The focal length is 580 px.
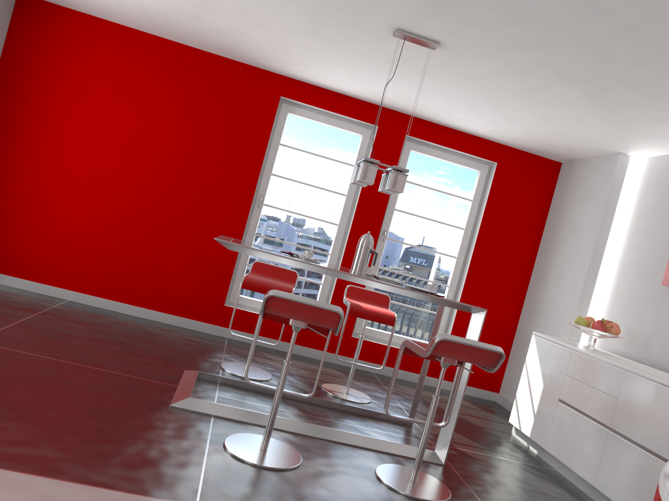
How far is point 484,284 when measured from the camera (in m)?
6.00

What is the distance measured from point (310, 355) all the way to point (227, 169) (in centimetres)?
199

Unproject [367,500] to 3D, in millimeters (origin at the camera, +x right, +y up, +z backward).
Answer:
(157, -1195, -2763)

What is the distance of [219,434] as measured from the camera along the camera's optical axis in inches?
122

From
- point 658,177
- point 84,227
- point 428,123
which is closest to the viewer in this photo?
point 658,177

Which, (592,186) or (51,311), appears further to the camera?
(592,186)

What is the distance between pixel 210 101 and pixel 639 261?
160 inches

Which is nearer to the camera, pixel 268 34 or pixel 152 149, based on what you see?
pixel 268 34

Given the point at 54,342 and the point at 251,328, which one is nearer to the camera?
the point at 54,342

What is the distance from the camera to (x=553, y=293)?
5.57 m

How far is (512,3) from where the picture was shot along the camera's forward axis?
303 cm

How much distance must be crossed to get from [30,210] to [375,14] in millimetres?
3660

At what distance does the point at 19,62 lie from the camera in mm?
5246

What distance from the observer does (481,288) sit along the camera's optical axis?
5998 mm

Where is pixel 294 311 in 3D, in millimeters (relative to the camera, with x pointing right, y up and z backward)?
(-192, -297, -2820)

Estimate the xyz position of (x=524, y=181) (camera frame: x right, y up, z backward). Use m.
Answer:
(1.97, 0.72, -6.02)

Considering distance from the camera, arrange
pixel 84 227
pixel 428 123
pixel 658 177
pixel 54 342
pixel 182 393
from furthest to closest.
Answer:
1. pixel 428 123
2. pixel 84 227
3. pixel 658 177
4. pixel 54 342
5. pixel 182 393

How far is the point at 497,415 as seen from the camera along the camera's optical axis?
544cm

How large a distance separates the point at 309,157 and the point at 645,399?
365cm

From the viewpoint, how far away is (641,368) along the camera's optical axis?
12.5 ft

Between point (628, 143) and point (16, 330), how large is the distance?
16.2ft

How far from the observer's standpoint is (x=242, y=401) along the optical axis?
3764 millimetres

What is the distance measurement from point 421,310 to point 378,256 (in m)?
0.74
